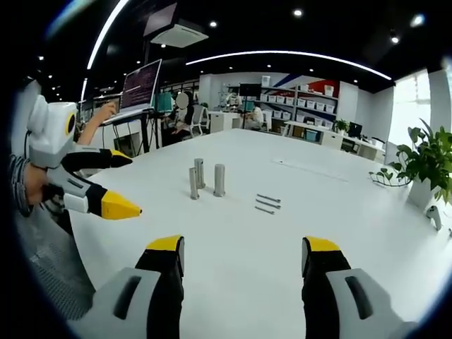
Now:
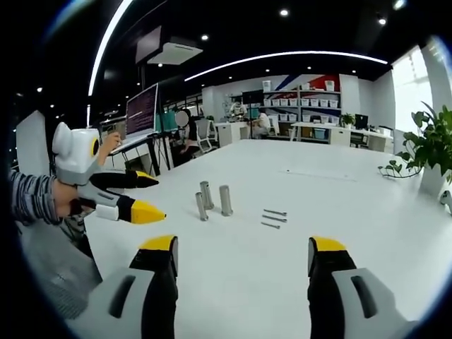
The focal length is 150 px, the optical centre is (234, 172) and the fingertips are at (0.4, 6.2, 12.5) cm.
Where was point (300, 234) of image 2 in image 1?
[293, 225]
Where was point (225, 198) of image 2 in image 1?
[219, 178]
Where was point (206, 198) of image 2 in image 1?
[198, 177]
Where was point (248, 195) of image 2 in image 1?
[242, 179]
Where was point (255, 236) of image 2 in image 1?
[248, 220]
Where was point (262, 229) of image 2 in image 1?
[256, 214]
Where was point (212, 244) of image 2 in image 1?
[204, 224]
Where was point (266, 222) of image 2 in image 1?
[260, 206]
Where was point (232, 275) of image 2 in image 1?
[225, 258]
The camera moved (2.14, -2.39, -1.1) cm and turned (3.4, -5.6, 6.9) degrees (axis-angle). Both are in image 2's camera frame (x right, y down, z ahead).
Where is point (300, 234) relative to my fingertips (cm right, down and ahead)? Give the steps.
In image 1: (293, 225)
Lens distortion: too large to triangulate
Depth by eye ≈ 23.3 cm
Right of the camera ≈ 11.7 cm
Down from the camera ≈ 11.2 cm
From the fingertips = (right, down, depth) − fingertips = (11.7, 11.2, 23.3) − (0.4, 6.2, 12.5) = (11.3, 5.0, 10.8) cm
If I closed now, would that point be between the fingertips? no
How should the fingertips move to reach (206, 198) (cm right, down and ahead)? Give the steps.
In image 1: (198, 177)
Lens distortion: small
Without the rotation = (198, 177) rotated by (-3.4, 5.6, -6.9) degrees = (214, 189)
Parallax in y = 189 − 198 = -9 px, too small to triangulate
Depth by eye ≈ 33.1 cm
Right of the camera ≈ -6.4 cm
Down from the camera ≈ 5.9 cm
From the fingertips = (right, down, depth) − fingertips = (-6.4, 5.9, 33.1) − (0.4, 6.2, 12.5) = (-6.8, -0.3, 20.6) cm
If I closed now, would that point be between the fingertips? no
